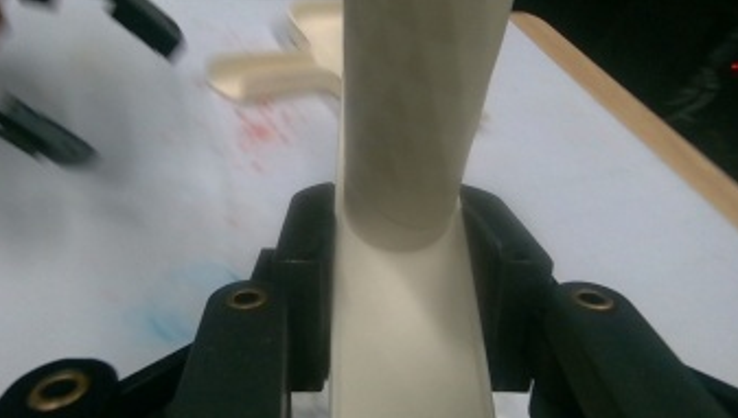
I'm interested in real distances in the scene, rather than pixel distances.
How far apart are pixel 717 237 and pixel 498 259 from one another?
1.200 feet

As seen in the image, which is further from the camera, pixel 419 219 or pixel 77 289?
pixel 77 289

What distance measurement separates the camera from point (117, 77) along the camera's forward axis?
31.0 centimetres

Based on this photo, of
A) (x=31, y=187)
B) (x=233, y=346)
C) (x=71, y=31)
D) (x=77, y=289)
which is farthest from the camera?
(x=71, y=31)

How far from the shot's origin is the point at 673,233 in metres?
0.349

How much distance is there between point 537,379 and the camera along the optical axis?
3.07 inches

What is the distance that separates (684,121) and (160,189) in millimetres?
1926

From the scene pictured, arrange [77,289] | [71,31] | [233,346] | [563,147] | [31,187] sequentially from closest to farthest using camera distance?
[233,346] → [77,289] → [31,187] → [71,31] → [563,147]

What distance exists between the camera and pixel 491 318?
83mm

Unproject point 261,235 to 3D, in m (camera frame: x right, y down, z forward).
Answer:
(-0.058, 0.014, 0.257)

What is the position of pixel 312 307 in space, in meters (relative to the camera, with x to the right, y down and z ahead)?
(-0.009, 0.016, 0.077)

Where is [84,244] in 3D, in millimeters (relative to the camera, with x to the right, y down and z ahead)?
(-139, 17, 227)

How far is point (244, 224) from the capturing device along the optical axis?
0.850ft

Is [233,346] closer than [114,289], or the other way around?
[233,346]

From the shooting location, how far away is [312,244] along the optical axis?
8.2 cm

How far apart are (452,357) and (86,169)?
0.250 m

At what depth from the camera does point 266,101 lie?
1.087ft

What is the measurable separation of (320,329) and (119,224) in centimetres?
20.1

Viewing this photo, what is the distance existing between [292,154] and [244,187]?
4.3 cm

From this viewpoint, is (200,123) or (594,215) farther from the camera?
(594,215)

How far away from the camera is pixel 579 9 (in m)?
1.747

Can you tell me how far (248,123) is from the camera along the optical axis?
31.2 cm
